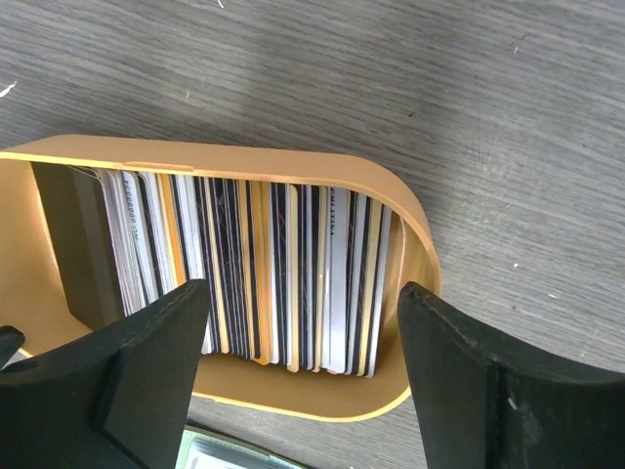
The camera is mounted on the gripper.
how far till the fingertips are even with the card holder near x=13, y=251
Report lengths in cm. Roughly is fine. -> Approximately 4 centimeters
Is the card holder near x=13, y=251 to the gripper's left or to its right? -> Left
